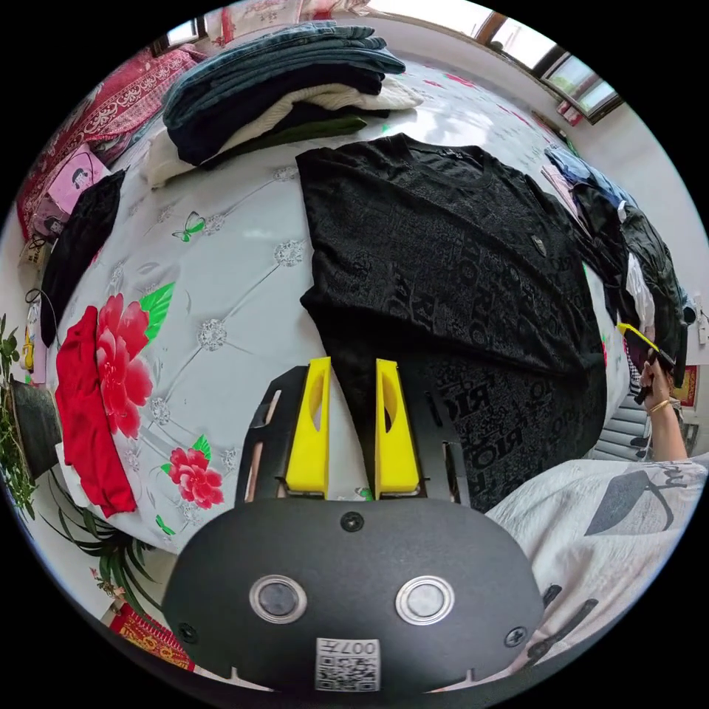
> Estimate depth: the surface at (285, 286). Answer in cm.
20.6 centimeters
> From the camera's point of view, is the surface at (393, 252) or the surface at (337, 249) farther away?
The surface at (393, 252)
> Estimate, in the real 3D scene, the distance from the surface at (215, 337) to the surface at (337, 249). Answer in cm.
15.9 centimeters
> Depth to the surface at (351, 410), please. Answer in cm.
20.5 centimeters
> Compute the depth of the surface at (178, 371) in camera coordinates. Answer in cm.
18.7 centimeters
